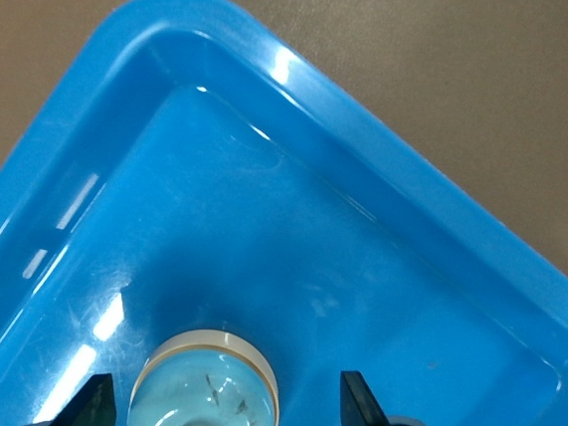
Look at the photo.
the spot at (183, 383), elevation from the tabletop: 32 mm
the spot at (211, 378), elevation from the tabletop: 31 mm
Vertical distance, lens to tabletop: 169 mm
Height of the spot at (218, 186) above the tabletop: 0 mm
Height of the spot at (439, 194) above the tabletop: 32 mm
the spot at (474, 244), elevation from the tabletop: 32 mm
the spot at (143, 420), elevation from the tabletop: 35 mm
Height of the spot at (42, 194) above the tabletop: 31 mm
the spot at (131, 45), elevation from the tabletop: 34 mm
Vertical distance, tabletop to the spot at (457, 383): 0 mm
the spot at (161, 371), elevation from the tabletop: 26 mm
